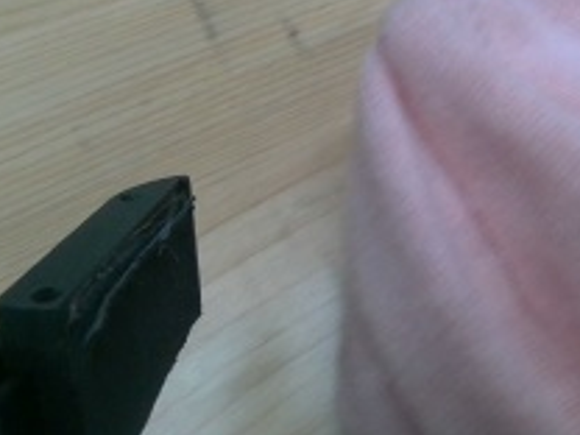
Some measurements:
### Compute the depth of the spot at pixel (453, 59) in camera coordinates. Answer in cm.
approx. 15.9 cm

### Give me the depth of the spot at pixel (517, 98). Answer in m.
approx. 0.149 m

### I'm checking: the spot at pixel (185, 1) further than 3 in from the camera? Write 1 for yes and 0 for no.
1

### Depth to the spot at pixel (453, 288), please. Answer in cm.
approx. 11.5 cm

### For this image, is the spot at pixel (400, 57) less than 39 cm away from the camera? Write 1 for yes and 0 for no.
1

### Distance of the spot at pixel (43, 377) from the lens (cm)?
approx. 6.9 cm

